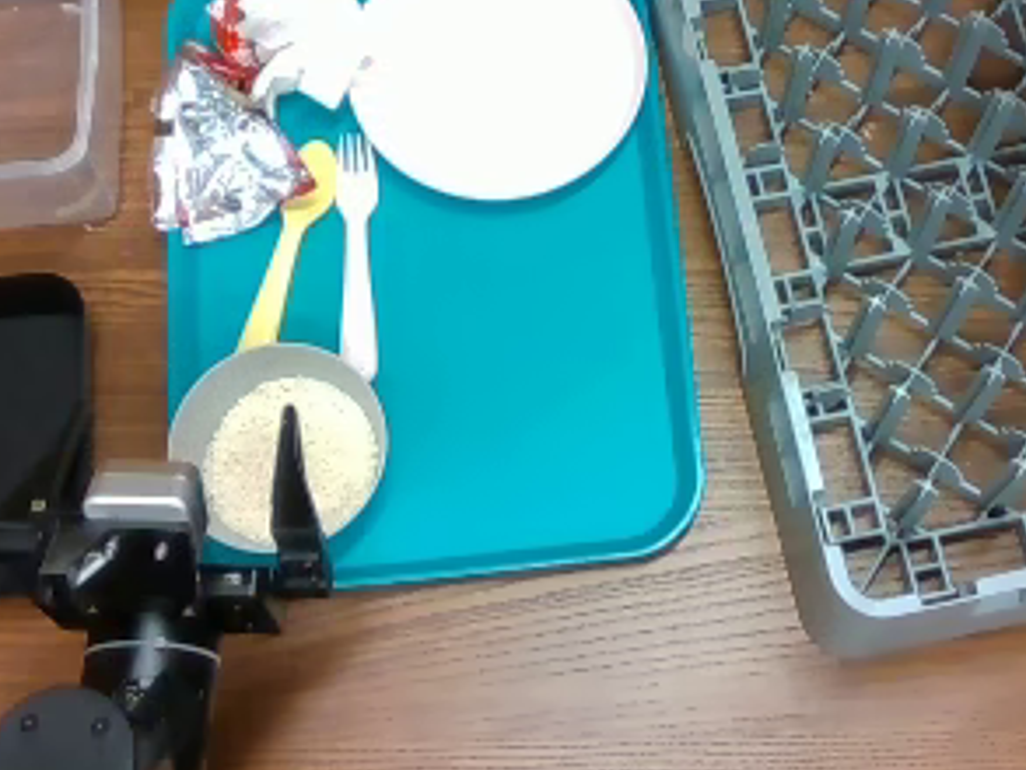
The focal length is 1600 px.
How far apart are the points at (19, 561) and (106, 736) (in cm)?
15.2
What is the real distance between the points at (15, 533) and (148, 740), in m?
0.133
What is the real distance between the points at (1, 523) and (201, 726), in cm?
12.4
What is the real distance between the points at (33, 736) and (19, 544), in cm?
12.2
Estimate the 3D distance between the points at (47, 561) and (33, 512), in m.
0.025
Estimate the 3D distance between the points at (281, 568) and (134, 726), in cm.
13.0
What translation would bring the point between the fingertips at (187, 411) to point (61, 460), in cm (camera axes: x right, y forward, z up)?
-4.8, -3.4, -2.0
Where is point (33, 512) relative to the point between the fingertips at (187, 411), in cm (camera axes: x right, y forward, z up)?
-5.2, -5.8, -4.0
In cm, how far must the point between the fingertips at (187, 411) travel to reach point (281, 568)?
9.6
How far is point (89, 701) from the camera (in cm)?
60.0
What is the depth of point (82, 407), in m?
0.749
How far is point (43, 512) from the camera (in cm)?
70.9
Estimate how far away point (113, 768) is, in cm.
58.9
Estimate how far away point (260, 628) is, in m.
0.732
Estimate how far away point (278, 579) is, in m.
0.739
